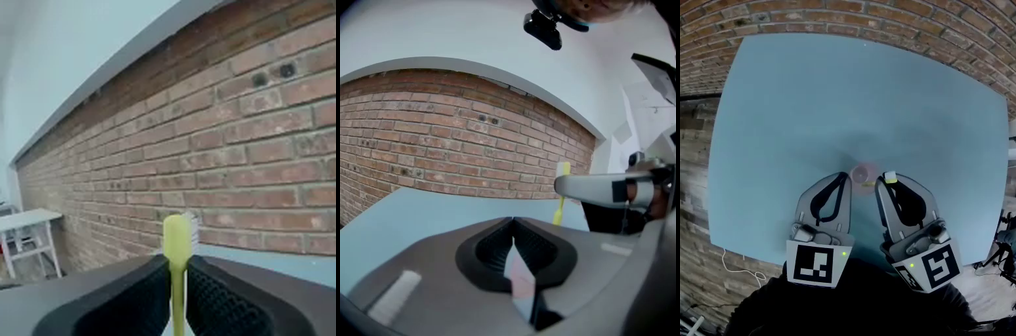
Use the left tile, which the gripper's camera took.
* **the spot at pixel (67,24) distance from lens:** 36 in.
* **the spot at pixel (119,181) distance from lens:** 39 in.
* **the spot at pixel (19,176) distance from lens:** 127 in.
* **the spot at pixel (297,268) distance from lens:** 17 in.
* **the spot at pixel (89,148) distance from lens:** 46 in.
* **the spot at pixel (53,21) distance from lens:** 42 in.
